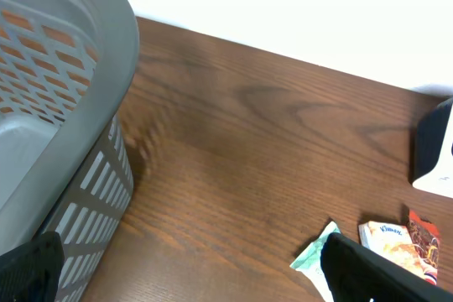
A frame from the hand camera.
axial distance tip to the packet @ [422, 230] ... 19.8 cm
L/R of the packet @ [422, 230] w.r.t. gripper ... right
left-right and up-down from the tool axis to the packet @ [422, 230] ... 29.9 cm right, then 17.2 cm down
